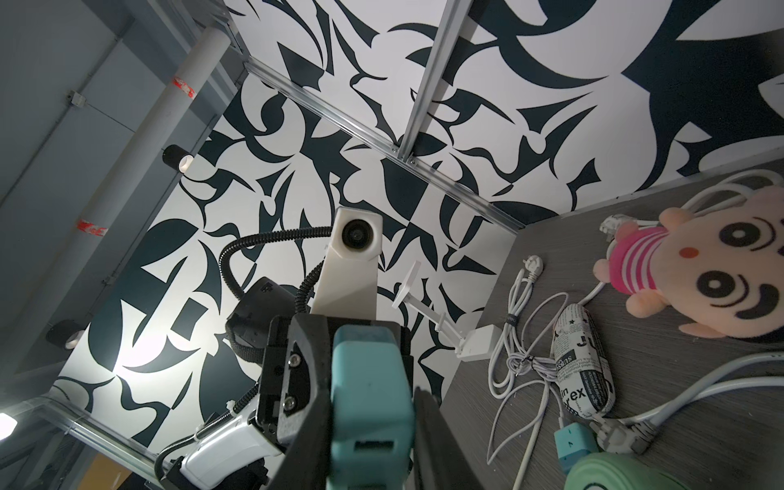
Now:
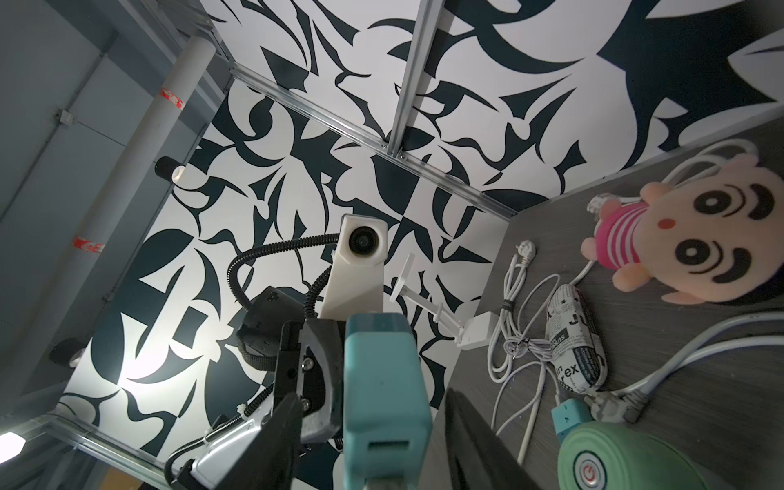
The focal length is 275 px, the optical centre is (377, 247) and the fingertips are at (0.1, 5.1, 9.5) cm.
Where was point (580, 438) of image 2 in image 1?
[589, 470]
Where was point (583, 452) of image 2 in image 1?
[592, 485]
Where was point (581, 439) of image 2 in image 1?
[590, 471]
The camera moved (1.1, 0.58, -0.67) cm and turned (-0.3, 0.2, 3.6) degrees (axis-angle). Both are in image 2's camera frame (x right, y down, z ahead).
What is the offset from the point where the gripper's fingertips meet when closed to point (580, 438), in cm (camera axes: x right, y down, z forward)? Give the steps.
Match in image 1: (589, 470)
Lens distortion: small
Without the rotation = (589, 470) rotated by (0.3, -0.2, -3.6) degrees = (600, 453)
Disparity in x = 600 - 580 = 20 px
Pixels from centre = 600 - 377 = 223 px
Depth = (focal length * move right - pixels from centre * move ahead) / disparity = (275 * 1.1 - 223 * (-0.67)) / 20 = (302.5 - (-149.41)) / 20 = 451.91 / 20 = 22.6 cm
Right of the camera ≈ 16.8 cm
Down from the camera ≈ 14.7 cm
From the fingertips = (right, down, depth) - fingertips = (16.8, 14.7, 22.6) - (0.1, 5.1, 9.5) = (16.7, 9.6, 13.1) cm
Between the fingers? no
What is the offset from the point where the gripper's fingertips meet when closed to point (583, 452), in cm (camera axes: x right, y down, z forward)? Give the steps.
Match in image 1: (592, 485)
Lens distortion: small
Without the rotation = (592, 485) rotated by (0.3, -0.2, -3.6) degrees = (604, 468)
Disparity in x = 604 - 583 = 21 px
Pixels from centre = 604 - 377 = 227 px
Depth = (focal length * move right - pixels from centre * move ahead) / disparity = (275 * 1.1 - 227 * (-0.67)) / 21 = (302.5 - (-152.09)) / 21 = 454.59 / 21 = 21.6 cm
Right of the camera ≈ 16.3 cm
Down from the camera ≈ 15.1 cm
From the fingertips = (right, down, depth) - fingertips = (16.3, 15.1, 21.6) - (0.1, 5.1, 9.5) = (16.2, 10.0, 12.1) cm
Between the fingers? no
